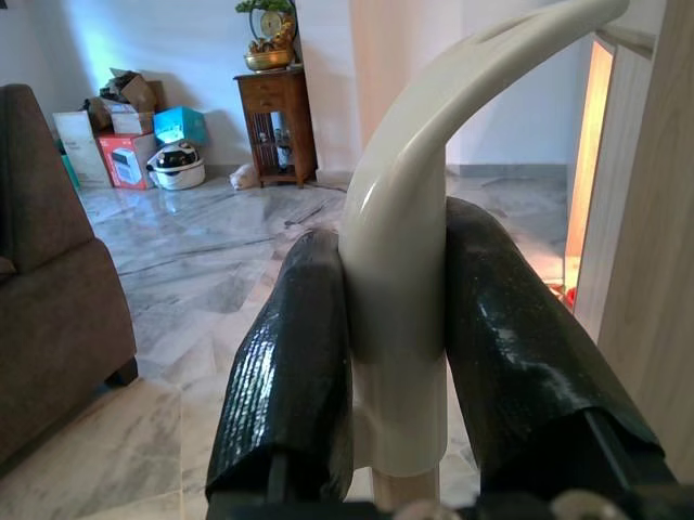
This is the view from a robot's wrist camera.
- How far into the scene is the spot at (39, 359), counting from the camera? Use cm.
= 90.6
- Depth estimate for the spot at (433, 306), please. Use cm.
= 8.0
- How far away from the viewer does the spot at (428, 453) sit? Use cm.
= 10.2
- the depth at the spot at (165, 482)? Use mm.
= 916
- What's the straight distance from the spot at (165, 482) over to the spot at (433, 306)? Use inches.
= 41.0
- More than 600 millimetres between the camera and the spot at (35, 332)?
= yes
